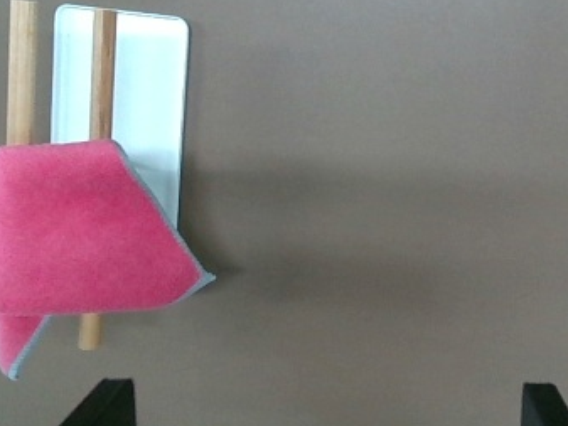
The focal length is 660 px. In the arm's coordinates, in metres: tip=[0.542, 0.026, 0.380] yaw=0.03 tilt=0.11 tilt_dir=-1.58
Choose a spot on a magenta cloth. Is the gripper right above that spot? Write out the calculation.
Magenta cloth: pixel (73, 241)
Spot straight below the gripper: (362, 132)
Gap right in the image ≈ -0.190 m
Gap up in the image ≈ -0.047 m
Image right, in the arm's axes = (cos(yaw), sin(yaw)) = (cos(0.03), sin(0.03)) = (1.000, 0.030)
Image up, in the arm's axes = (-sin(yaw), cos(yaw)) = (-0.030, 1.000)
Move = gap right · image right + gap up · image up = -0.190 · (1.000, 0.030) + (-0.047) · (-0.030, 1.000) = (-0.189, -0.053) m
New position = tip + move = (0.542, 0.026) + (-0.189, -0.053) = (0.353, -0.027) m
Distance to move = √((-0.189)² + (-0.053)²) = 0.196 m
Lined up (within 0.02 m)? 0.196 ≥ 0.02, so no
